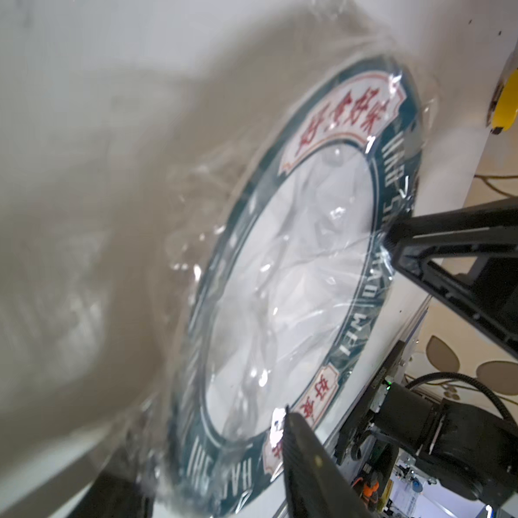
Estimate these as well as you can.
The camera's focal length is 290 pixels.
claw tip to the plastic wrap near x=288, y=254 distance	5.9 centimetres
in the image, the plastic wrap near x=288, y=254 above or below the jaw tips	above
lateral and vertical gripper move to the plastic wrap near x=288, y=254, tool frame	2.4 centimetres to the right; 4.2 centimetres up
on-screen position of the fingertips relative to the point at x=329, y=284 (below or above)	below
